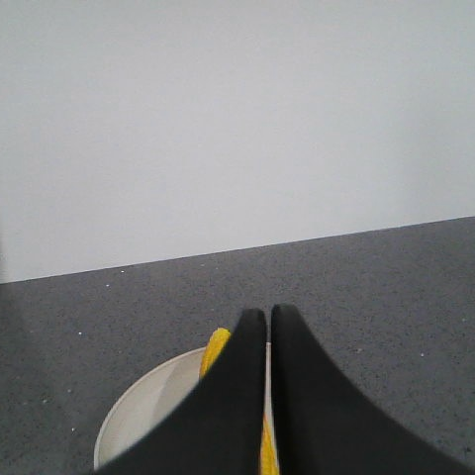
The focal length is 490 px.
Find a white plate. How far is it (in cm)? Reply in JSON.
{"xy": [156, 393], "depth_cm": 41.0}
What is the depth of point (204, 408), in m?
0.070
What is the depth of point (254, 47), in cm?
61.1
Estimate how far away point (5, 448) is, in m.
0.392
